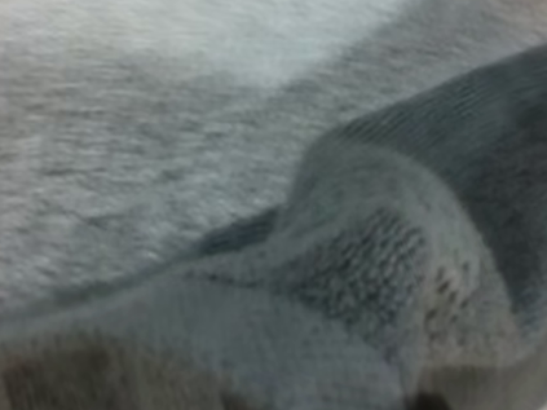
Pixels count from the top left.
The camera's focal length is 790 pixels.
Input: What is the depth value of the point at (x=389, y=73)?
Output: Roughly 25.8 cm.
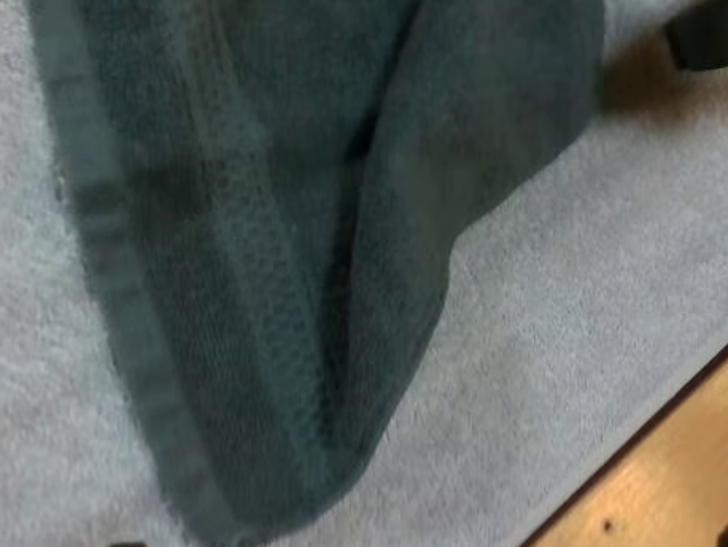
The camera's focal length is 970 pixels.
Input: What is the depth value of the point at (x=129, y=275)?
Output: Roughly 34.3 cm.
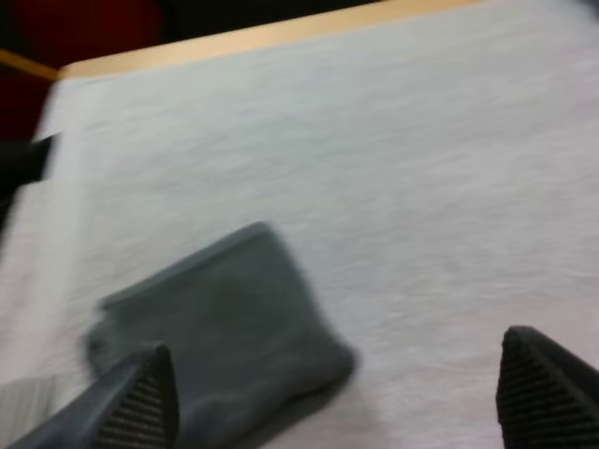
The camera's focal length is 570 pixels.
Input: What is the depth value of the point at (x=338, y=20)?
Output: Roughly 68.3 cm.
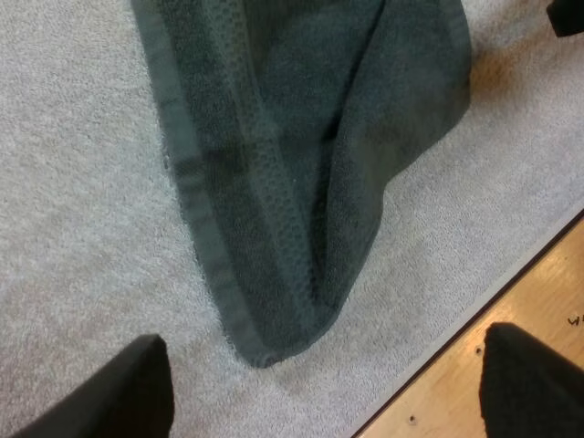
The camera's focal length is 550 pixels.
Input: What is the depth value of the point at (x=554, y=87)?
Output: Roughly 45.9 cm.
